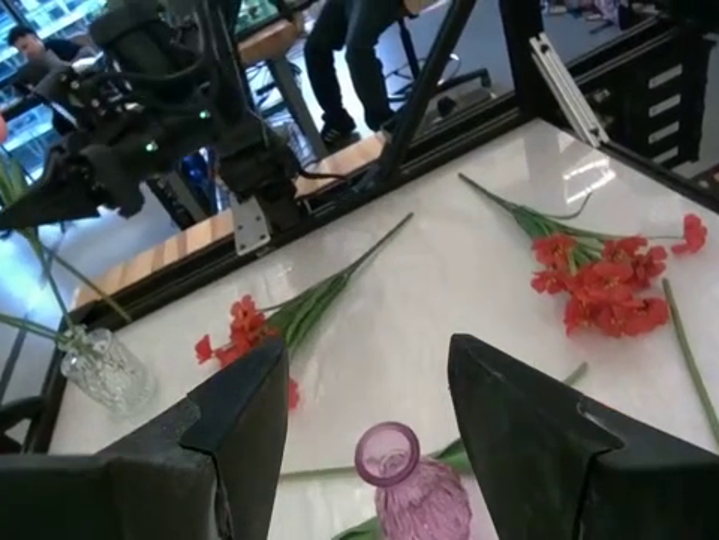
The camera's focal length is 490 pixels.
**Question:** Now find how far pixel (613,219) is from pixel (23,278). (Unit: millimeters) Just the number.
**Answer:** 3742

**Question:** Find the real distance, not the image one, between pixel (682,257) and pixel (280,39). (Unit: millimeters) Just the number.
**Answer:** 1715

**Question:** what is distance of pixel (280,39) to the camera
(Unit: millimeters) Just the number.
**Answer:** 1804

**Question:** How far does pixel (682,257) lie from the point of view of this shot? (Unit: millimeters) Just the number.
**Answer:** 430

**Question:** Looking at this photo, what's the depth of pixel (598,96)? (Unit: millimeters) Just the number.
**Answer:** 678

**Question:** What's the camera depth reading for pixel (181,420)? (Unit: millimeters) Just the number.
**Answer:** 65

